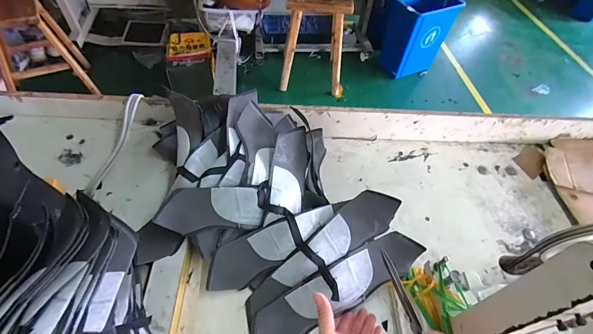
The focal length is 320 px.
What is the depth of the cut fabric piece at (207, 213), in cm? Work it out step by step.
Edges: (152, 220), (263, 210)
Actual size ≈ 18.3 cm
Apparent size = √((263 − 152)² + (220 − 210)²) = 111 px
Depth = focal length × actual size / apparent size = 320 × 18.3 / 111 = 52.8 cm
